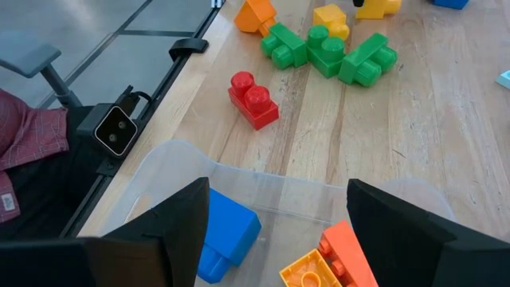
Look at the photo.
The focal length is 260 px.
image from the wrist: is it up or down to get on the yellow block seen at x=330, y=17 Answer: Going by the hand-eye camera, the hand must shift toward the yellow block seen at x=330, y=17 up.
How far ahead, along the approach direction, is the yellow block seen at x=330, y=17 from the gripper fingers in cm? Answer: Counting only the direction the gripper points, the yellow block seen at x=330, y=17 is ahead of the jaw tips by 27.8 cm.
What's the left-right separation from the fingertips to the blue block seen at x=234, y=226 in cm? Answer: Measured sideways from the fingers, the position of the blue block seen at x=234, y=226 is 2.7 cm to the left.
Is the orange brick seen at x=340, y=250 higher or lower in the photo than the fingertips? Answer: The orange brick seen at x=340, y=250 is lower in the photo.
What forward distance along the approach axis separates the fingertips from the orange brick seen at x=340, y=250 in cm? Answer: Only counting the approach direction, the orange brick seen at x=340, y=250 is forward of the fingertip plane by 4.0 cm.
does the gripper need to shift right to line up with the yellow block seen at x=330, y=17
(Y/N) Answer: Y.
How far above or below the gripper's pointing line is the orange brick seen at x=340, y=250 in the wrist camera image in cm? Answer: Measured in the wrist cam image, the orange brick seen at x=340, y=250's vertical distance from the end effector's aim line is 7.1 cm down.
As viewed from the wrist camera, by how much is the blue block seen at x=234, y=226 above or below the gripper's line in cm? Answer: In the tool frame, the up-or-down offset from the tool line to the blue block seen at x=234, y=226 is 6.9 cm down.
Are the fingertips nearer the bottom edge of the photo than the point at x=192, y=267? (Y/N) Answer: N.
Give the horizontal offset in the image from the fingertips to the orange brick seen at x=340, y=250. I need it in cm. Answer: Centering the tool tip on the orange brick seen at x=340, y=250 calls for a sideways translation of 4.6 cm to the right.
